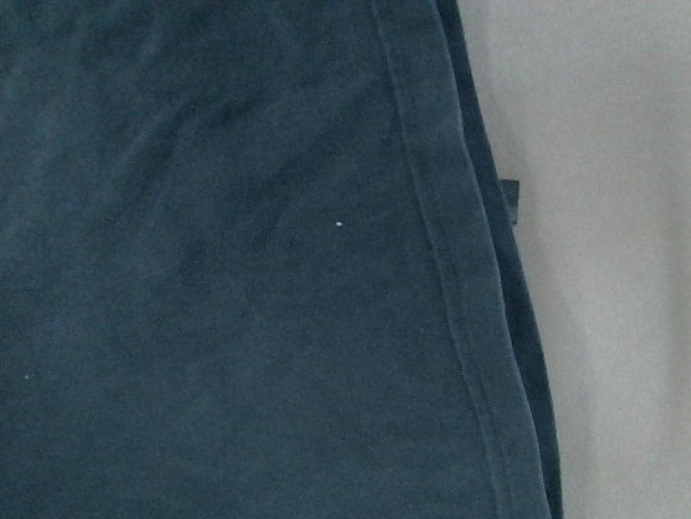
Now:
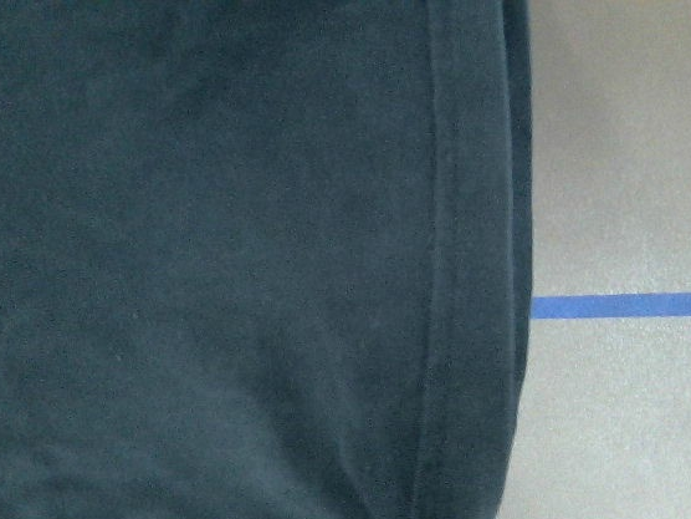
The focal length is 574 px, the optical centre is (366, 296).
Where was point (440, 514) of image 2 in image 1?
out of view
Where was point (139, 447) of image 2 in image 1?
out of view
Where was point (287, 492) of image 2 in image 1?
out of view
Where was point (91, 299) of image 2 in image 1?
out of view
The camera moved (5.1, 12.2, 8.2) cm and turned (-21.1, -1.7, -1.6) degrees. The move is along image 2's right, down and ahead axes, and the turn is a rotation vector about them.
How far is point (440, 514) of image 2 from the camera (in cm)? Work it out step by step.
Same point in image 1: out of view, so can't triangulate
Estimated depth ≈ 14.9 cm
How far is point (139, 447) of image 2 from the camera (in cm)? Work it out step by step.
Same point in image 1: out of view, so can't triangulate
Estimated depth ≈ 22.2 cm
